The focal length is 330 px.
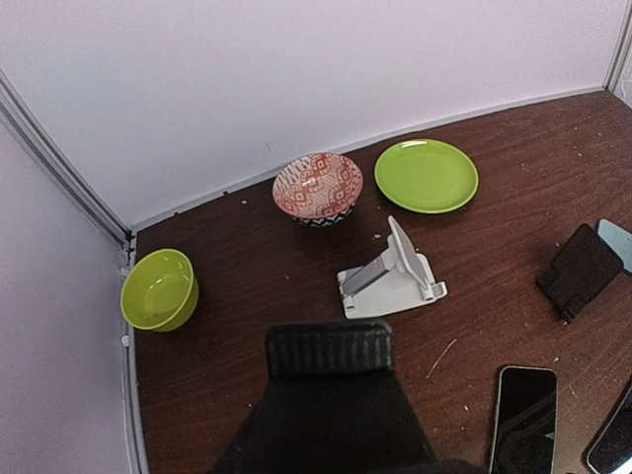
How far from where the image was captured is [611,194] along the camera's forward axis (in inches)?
15.70

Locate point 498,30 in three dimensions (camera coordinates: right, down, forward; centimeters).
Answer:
(30.1, -37.5, 43.7)

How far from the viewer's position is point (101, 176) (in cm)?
44.6

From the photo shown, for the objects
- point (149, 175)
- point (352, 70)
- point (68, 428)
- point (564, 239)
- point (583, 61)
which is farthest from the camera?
point (583, 61)

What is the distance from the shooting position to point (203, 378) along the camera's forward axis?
14.13 inches

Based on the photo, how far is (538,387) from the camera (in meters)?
0.281

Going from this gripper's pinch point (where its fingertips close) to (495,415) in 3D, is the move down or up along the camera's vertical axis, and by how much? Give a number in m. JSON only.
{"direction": "down", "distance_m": 0.120}

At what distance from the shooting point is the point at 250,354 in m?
0.369

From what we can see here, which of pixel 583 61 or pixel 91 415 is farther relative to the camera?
pixel 583 61

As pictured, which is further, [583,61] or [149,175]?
[583,61]

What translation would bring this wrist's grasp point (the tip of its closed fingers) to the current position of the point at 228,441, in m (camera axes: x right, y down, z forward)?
(-0.106, 0.161, 0.219)

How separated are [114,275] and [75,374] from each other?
21.2cm

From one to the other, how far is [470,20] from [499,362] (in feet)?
1.656

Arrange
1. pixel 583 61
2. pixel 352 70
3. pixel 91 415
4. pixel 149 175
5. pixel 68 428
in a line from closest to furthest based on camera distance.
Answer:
pixel 68 428
pixel 91 415
pixel 352 70
pixel 149 175
pixel 583 61

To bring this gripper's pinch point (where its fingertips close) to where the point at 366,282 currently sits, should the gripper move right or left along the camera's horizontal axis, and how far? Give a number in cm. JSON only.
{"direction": "right", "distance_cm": 4.3}

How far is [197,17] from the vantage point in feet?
1.071

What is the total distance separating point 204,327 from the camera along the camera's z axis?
1.302 ft

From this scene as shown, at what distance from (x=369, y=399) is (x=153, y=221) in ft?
1.864

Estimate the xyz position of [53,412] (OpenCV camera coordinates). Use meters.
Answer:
(-0.308, 0.188, 0.259)

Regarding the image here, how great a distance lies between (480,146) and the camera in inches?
19.48

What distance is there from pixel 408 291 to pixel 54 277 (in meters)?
0.460

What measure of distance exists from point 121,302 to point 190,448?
202 millimetres

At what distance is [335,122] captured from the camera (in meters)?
0.519

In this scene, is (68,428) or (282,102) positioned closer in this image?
(68,428)

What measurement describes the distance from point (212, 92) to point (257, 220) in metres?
0.199

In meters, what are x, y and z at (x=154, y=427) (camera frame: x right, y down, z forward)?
(-0.208, 0.220, 0.330)

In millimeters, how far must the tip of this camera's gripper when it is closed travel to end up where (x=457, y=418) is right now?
268
